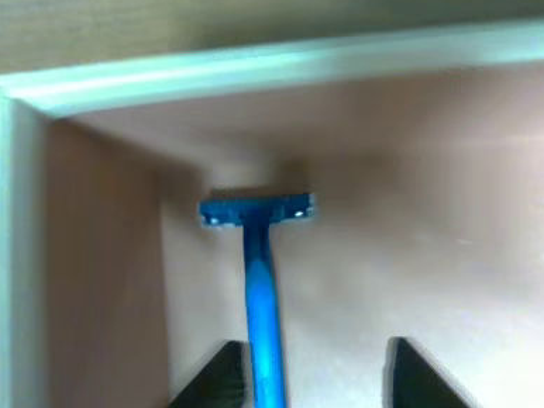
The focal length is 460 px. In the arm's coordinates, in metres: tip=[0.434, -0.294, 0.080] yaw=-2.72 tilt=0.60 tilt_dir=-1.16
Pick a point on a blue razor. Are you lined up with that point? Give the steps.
Blue razor: at (251, 213)
Where the gripper would land if lowered straight down: (302, 322)
Error right in the picture ~ -0.020 m
Error up in the picture ~ 0.039 m
Picture right, in the arm's axes = (cos(yaw), sin(yaw)) = (cos(-2.72), sin(-2.72)) = (-0.912, -0.409)
Picture up, in the arm's axes = (-sin(yaw), cos(yaw)) = (0.409, -0.912)
Move = error right * picture right + error up * picture up = -0.020 * (-0.912, -0.409) + 0.039 * (0.409, -0.912) = (0.034, -0.027) m
Target = tip + move = (0.434, -0.294) + (0.034, -0.027) = (0.468, -0.321) m
Length of the move = sqrt(0.034**2 + (-0.027)**2) = 0.043 m
Lined up (within 0.02 m)? 0.043 >= 0.02, so no
